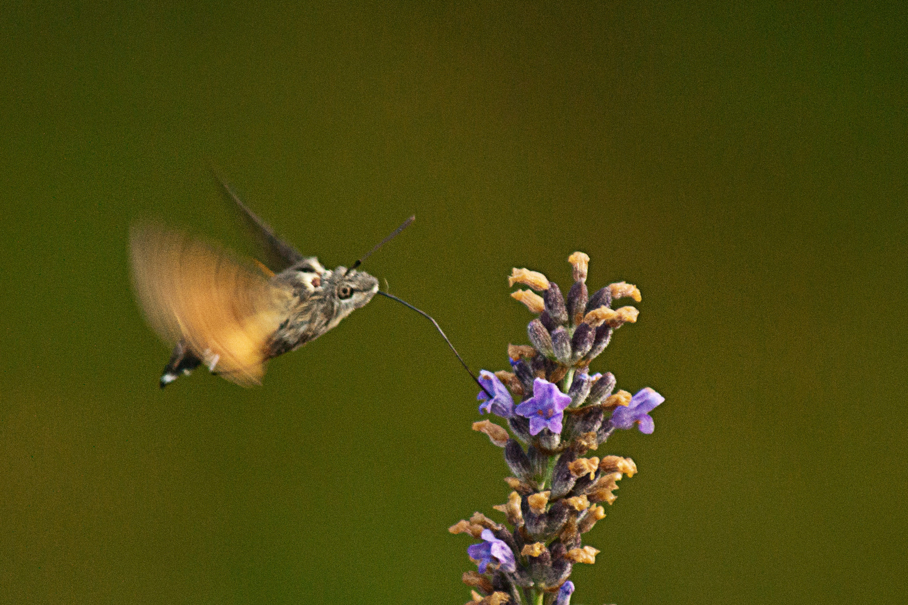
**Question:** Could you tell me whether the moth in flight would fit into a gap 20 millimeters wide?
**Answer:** No

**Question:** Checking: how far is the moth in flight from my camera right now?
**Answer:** Roughly 204 millimeters

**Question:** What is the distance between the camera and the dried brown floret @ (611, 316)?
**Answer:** Roughly 171 millimeters

